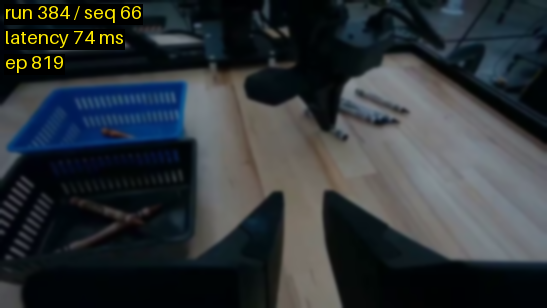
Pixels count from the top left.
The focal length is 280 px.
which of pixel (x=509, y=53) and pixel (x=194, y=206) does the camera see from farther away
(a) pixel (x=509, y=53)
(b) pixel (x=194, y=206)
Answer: a
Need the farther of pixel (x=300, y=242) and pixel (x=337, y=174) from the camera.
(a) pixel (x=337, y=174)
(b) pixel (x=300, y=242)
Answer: a
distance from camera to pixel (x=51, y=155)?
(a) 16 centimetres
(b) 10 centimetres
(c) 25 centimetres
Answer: c
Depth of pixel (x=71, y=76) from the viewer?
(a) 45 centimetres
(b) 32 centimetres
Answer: a
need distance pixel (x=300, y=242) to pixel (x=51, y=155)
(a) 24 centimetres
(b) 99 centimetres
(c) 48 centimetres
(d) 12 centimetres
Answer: a
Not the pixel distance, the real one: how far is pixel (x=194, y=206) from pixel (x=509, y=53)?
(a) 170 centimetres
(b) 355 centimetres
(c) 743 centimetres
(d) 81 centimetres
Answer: b
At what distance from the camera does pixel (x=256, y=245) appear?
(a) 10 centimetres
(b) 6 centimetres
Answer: b
